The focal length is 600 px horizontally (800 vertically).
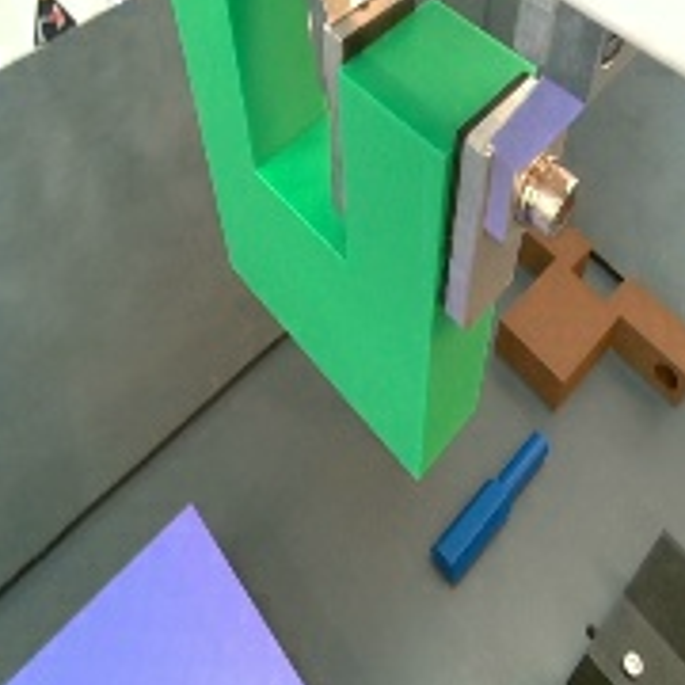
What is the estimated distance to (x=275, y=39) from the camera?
175mm

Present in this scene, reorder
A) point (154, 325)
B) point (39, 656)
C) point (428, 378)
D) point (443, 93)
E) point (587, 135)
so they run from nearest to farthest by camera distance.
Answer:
point (443, 93)
point (428, 378)
point (39, 656)
point (154, 325)
point (587, 135)

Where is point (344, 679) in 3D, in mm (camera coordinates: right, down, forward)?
(1, 151, 353)

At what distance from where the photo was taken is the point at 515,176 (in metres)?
0.113

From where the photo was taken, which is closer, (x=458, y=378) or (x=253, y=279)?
(x=458, y=378)

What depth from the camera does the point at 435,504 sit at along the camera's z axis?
0.402 meters

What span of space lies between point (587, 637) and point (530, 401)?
13.2cm

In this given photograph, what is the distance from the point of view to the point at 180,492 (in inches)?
16.45

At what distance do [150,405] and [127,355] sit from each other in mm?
30

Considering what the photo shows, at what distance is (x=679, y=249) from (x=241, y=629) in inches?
15.25

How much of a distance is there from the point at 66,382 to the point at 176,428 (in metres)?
0.076

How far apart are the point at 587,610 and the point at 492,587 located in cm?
6.0

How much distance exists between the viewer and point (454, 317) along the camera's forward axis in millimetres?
145

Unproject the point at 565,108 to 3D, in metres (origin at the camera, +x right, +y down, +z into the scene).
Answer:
(0.044, -0.034, 0.114)

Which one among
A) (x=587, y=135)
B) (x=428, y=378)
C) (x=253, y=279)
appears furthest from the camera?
(x=587, y=135)

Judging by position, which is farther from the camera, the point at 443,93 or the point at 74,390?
the point at 74,390

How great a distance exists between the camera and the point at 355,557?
1.272 feet

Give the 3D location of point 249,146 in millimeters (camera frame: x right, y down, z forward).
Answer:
(-28, -45, 187)

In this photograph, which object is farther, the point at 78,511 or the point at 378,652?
the point at 78,511

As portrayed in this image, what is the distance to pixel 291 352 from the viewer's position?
470mm

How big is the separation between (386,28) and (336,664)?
0.296 metres

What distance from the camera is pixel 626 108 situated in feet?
1.544

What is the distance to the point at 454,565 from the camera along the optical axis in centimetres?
36.3
